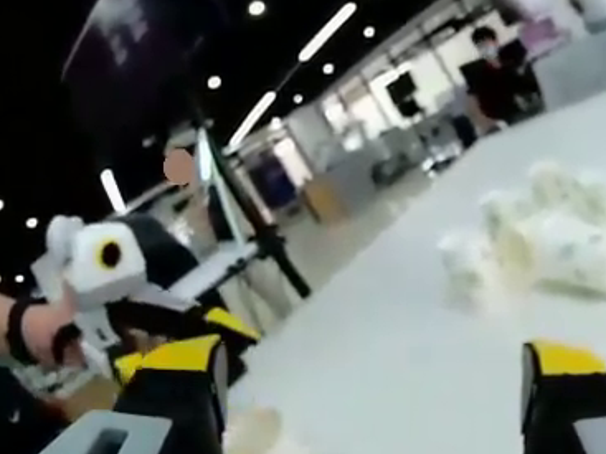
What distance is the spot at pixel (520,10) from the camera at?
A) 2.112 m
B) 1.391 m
A
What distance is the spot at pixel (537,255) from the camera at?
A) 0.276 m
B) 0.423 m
A
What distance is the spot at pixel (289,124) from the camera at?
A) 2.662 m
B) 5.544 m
B
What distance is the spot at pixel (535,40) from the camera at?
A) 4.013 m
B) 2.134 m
B
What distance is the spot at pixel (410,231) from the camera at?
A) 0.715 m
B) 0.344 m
A
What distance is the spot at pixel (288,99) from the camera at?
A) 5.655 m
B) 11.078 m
A
